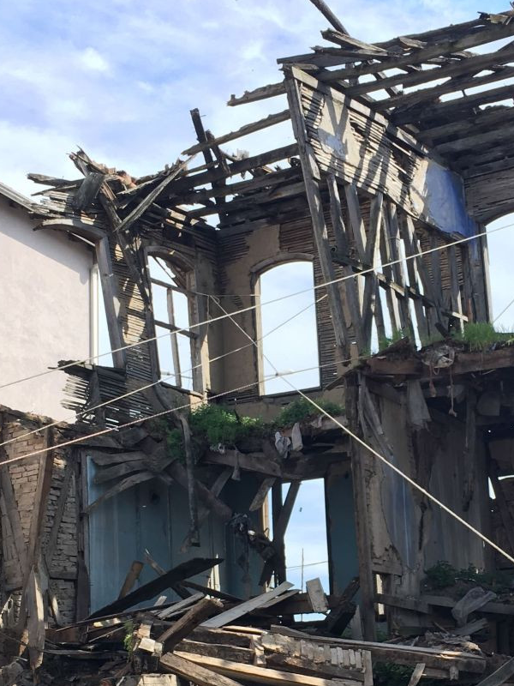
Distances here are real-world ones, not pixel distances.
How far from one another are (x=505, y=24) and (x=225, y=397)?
7.58 meters

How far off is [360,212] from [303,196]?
2594 millimetres

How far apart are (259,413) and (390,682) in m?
6.76

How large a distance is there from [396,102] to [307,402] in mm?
4676

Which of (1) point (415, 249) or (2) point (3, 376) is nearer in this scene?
(1) point (415, 249)

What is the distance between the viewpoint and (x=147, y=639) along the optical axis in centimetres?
1113

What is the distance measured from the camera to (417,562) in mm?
15684

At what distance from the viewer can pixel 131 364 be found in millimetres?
19572

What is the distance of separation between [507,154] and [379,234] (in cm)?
293

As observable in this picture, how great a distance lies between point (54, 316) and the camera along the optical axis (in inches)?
951

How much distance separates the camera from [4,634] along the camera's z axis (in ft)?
49.2

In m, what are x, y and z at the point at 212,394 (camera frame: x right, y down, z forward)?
(-0.76, 0.89, 20.11)

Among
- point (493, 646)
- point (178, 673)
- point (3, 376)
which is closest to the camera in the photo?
point (178, 673)

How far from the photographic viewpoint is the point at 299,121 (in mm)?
16842

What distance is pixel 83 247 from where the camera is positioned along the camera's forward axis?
25232mm

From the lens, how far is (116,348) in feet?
63.4

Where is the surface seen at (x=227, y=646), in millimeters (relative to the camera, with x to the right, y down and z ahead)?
(-312, 3063, 11738)

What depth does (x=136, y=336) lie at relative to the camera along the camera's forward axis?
20.0m

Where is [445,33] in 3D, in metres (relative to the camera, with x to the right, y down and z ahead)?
(2.60, -4.21, 16.51)

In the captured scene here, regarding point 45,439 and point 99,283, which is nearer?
point 45,439

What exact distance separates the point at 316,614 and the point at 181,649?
16.7 ft

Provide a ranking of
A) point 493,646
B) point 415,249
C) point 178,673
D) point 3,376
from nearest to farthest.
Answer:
point 178,673, point 493,646, point 415,249, point 3,376

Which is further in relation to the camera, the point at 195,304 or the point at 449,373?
the point at 195,304
